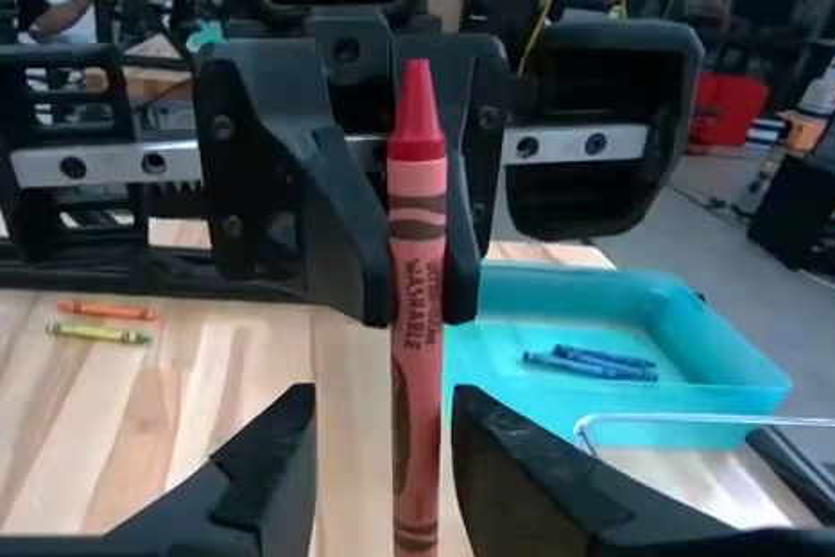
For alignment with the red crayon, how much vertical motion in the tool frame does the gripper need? Up: 2.2 centimetres.
